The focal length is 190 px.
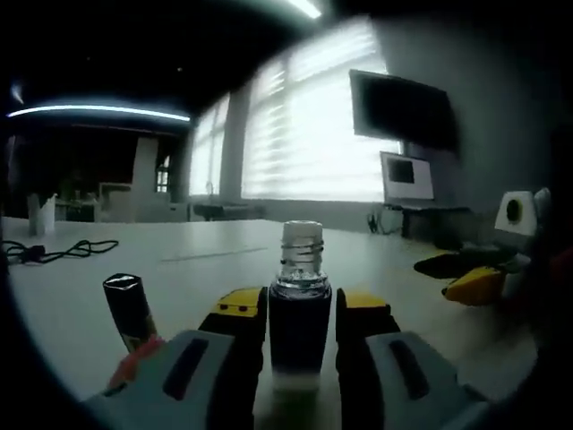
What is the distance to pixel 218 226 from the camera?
0.90 meters

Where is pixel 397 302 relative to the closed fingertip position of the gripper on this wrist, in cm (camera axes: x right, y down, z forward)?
(15.7, 8.7, 9.9)

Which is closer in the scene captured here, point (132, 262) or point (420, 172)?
point (132, 262)

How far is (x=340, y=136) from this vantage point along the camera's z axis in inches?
54.22

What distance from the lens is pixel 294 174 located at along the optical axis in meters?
1.73

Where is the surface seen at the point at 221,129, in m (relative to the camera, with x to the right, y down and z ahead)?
(-1.190, -1.324, 2.843)

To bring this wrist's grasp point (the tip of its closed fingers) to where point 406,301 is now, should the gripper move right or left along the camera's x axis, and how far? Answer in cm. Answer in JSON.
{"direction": "right", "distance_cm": 17.3}

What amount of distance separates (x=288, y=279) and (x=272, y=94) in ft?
7.66

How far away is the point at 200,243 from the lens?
582 mm

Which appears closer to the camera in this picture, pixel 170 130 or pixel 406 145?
pixel 406 145

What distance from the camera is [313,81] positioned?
5.051 ft

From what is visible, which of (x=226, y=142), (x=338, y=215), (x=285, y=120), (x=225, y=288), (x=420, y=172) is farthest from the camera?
(x=226, y=142)

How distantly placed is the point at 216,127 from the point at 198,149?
2.991 feet

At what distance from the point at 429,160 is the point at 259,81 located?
230.9cm

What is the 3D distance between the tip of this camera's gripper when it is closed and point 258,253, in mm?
405

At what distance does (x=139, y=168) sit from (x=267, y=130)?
363.9 centimetres

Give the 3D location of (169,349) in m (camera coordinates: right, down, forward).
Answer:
(-0.046, 0.053, 0.044)

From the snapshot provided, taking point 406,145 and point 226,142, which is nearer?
point 406,145

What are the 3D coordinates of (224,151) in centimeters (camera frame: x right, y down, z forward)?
(-105.8, -87.6, 272.9)

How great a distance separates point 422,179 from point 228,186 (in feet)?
7.80

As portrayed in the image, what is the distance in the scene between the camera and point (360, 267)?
0.39 metres

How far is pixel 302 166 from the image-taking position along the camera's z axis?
65.23 inches

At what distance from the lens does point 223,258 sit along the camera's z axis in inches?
17.66

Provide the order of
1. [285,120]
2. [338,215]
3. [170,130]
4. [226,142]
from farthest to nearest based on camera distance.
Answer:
[170,130]
[226,142]
[285,120]
[338,215]

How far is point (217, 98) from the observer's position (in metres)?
3.12

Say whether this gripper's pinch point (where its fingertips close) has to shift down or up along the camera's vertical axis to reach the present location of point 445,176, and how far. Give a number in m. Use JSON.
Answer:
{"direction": "up", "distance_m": 0.235}

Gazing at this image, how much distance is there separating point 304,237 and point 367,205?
49.18 inches
